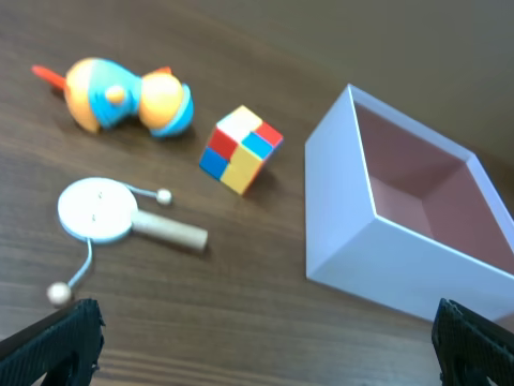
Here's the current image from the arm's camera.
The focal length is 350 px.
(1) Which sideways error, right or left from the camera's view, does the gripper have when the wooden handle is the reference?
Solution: Right
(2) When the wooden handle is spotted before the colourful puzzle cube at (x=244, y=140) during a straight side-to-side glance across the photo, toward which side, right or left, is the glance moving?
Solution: Right
